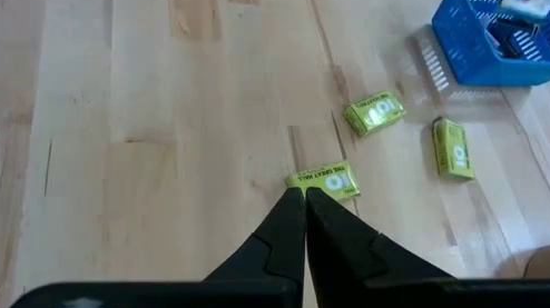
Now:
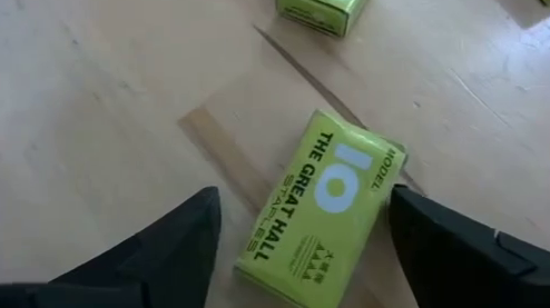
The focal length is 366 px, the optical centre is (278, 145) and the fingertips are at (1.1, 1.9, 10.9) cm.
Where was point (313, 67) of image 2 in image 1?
[344, 140]
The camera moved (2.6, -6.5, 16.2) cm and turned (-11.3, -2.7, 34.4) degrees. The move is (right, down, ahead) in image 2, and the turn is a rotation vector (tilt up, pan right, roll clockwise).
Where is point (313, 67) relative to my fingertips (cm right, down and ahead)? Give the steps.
In image 1: (344, 140)
Lens distortion: small
Without the rotation = (344, 140) rotated by (11.3, 2.7, -34.4) degrees = (327, 27)
Disparity in y = 27 − 67 = -40 px
Pixels from centre = 27 − 145 = -118 px
Depth = (focal length × move down − pixels from centre × move ahead) / disparity = (366 × (-6.5) − (-118) × 16.2) / (-40) = (-2379 − (-1911.6)) / (-40) = -467.4 / (-40) = 11.7 cm
Right of the camera = (x − centre x) × depth / focal length = (313 − 278) × 11.7 / 366 = 1.1 cm
Down from the camera = (y − centre y) × depth / focal length = (67 − 145) × 11.7 / 366 = -2.5 cm
From the fingertips = (right, down, depth) − fingertips = (1.1, -2.5, 11.7) − (1.1, 1.9, 10.9) = (0.0, -4.4, 0.8) cm
Is that point where the fingertips would close? no
